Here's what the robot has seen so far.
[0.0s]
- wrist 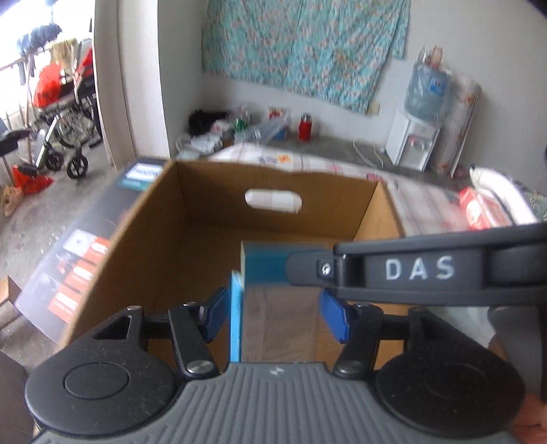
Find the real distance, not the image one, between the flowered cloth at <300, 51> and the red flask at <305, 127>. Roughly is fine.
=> 2 ft
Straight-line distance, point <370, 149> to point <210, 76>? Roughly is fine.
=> 4 ft
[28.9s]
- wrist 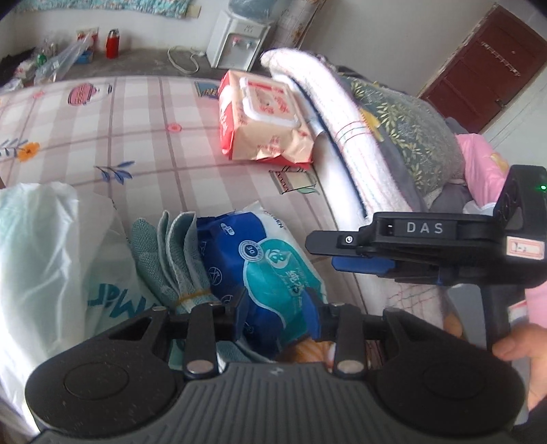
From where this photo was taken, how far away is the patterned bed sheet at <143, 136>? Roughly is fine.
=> 1 ft
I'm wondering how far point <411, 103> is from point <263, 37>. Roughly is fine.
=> 4 ft
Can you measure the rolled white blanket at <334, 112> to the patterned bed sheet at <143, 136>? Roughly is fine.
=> 1 ft
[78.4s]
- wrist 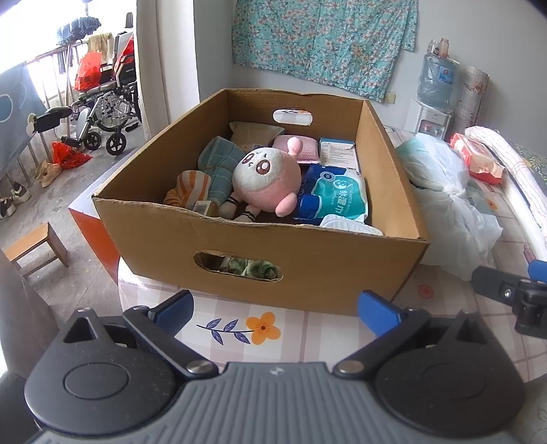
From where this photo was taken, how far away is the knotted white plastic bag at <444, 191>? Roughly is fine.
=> 1 ft
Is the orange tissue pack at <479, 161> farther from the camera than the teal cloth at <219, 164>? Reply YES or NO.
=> YES
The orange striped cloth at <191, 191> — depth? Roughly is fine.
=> 1 ft
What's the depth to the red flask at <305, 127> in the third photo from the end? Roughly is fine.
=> 6 ft
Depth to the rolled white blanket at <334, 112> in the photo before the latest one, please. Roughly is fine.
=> 1 ft
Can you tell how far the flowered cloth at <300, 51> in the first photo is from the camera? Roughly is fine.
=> 5 ft
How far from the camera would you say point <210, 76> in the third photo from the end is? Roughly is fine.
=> 5 ft
